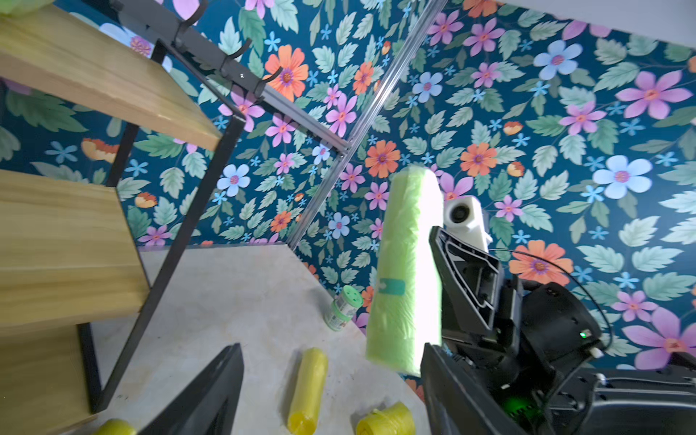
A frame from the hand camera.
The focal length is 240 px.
Which sideways direction, right or left, would not bring the gripper nearer to the lime green roll at (404, 325) as the camera sees it? left
If two balls were rolled at equal speed straight from the camera, one to the yellow roll at (303, 419) and one to the lime green roll at (404, 325), which object would be hit first, the yellow roll at (303, 419) or the lime green roll at (404, 325)? the lime green roll
Suppose one were moved onto the camera's line of sight to the other, both keeping their distances. Which of the lime green roll at (404, 325) or the yellow roll at (303, 419) would do the blocking? the lime green roll
